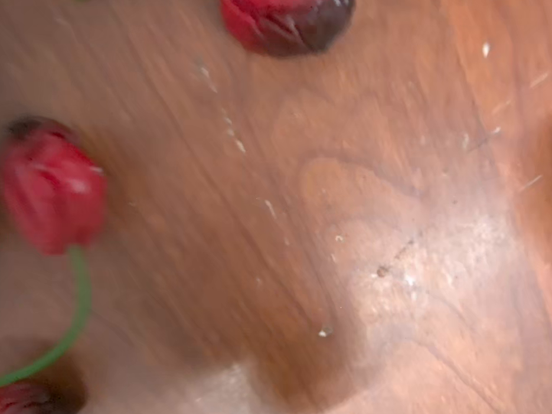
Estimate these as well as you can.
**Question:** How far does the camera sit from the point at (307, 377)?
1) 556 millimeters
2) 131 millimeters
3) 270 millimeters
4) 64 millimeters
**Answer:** 2

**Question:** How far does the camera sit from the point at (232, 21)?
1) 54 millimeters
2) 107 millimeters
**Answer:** 2

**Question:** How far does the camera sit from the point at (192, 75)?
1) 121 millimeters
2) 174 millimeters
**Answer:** 1

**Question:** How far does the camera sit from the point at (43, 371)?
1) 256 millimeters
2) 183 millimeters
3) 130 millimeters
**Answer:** 3

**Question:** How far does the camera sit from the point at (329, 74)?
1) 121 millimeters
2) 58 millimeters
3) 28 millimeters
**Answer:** 1

